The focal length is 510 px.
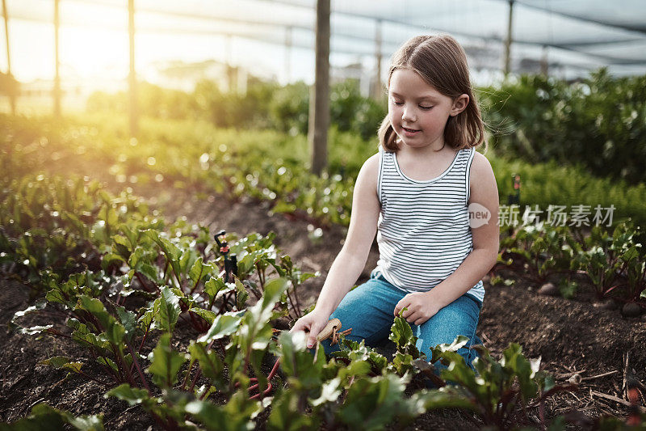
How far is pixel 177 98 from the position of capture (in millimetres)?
11969

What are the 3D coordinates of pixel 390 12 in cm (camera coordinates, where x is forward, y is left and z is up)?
(1234, -164, 493)

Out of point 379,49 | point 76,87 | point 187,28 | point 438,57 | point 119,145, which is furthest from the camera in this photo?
point 76,87

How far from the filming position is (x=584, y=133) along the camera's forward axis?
4.95 metres

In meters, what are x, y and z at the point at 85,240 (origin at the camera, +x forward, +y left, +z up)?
(2.60, 1.22, -0.13)

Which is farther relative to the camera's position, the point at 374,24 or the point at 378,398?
the point at 374,24

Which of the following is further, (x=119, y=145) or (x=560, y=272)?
(x=119, y=145)

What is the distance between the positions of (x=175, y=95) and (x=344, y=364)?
38.0ft

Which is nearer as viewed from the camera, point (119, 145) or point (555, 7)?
point (119, 145)

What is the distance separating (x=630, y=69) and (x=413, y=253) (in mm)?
19566

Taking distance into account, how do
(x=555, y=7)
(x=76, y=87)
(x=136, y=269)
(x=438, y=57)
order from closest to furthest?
(x=438, y=57)
(x=136, y=269)
(x=555, y=7)
(x=76, y=87)

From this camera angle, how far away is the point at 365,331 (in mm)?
1902

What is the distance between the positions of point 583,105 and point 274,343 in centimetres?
474

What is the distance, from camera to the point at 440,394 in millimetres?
1019

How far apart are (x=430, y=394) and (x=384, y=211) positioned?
3.27ft

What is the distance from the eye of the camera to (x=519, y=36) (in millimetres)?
13969

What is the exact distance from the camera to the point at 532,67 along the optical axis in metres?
19.0

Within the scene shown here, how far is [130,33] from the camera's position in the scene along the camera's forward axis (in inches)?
257

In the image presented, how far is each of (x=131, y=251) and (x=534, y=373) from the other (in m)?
1.65

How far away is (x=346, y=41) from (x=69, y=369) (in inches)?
696

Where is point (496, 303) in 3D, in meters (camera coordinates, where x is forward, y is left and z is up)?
(2.47, -0.84, -0.43)

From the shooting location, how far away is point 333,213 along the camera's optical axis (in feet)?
10.5

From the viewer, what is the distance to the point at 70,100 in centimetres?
1992
